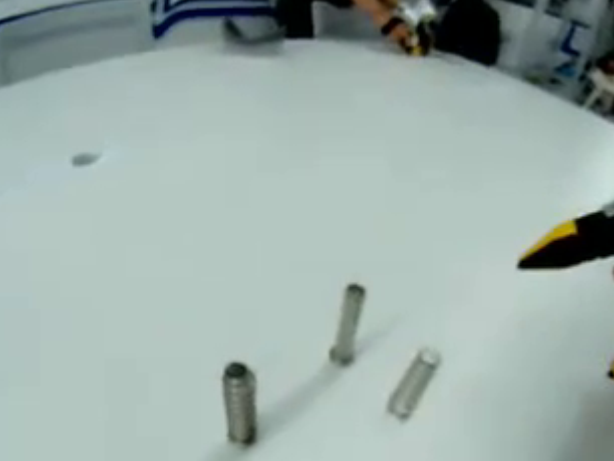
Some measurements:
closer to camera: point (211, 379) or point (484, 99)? point (211, 379)
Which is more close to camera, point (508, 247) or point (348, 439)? point (348, 439)
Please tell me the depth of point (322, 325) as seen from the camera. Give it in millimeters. 284
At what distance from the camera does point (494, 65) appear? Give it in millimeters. 2124
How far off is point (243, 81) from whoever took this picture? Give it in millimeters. 785
